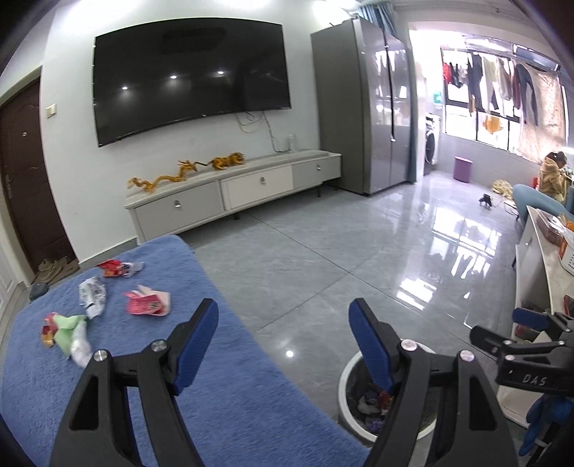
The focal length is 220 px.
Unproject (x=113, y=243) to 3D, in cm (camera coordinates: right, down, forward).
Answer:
(-126.9, 0.8, 127.9)

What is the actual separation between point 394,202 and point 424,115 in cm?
141.7

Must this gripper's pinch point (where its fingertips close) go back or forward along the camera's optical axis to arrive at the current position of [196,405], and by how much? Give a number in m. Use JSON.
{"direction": "forward", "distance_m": 0.032}

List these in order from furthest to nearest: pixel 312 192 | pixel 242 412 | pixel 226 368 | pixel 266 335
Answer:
pixel 312 192 → pixel 266 335 → pixel 226 368 → pixel 242 412

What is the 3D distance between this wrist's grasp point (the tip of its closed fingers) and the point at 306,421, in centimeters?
13.0

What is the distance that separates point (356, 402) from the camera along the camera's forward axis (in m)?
0.46

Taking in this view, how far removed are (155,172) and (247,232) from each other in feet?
2.62

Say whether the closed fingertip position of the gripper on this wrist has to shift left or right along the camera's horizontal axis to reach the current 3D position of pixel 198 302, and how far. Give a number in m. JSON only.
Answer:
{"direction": "left", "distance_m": 0.122}

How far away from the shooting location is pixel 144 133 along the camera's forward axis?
1.15m

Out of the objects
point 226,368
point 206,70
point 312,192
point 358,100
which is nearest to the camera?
point 226,368

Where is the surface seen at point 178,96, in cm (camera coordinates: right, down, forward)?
(-71.9, -99.0, 112.9)

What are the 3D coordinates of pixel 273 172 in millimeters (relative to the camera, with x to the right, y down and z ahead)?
(-80, -520, 1594)

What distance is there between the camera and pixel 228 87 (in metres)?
1.30

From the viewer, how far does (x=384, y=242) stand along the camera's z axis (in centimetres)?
124.7

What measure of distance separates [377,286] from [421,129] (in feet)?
7.44

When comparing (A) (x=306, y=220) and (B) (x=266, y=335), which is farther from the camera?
(A) (x=306, y=220)

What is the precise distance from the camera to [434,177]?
100.80 inches

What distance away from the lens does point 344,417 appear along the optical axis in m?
0.29

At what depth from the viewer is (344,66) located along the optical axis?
1436mm

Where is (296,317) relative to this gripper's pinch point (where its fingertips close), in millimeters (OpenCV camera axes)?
(50, 260, 702)

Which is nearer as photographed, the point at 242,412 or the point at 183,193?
the point at 242,412

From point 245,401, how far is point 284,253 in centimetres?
107.3

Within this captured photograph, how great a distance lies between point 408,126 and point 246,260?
7.323ft

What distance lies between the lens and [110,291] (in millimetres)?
313

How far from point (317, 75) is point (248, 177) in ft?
4.41

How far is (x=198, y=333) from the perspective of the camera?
0.08 m

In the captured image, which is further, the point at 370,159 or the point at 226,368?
the point at 370,159
